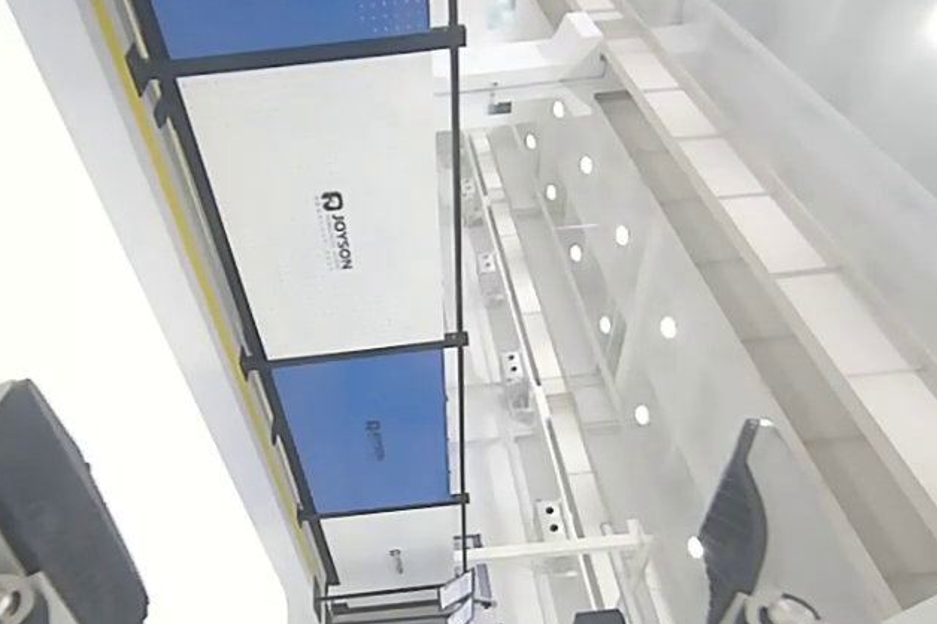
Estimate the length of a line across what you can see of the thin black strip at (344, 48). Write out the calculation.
True span ≈ 100.8 cm
Edge pixels: (147, 71), (465, 35)
Span in the image = sqrt((465 - 147)^2 + (71 - 35)^2) = 320 px
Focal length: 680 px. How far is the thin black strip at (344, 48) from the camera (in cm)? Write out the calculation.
Distance = focal length * true span / span in the image = 680 * 100.8 / 320 = 214.2 cm
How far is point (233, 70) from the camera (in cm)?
214.6
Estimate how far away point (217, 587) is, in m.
0.71
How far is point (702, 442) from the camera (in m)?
5.22
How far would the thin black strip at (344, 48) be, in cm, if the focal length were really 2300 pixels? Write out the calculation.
Distance = focal length * true span / span in the image = 2300 * 100.8 / 320 = 724.5 cm
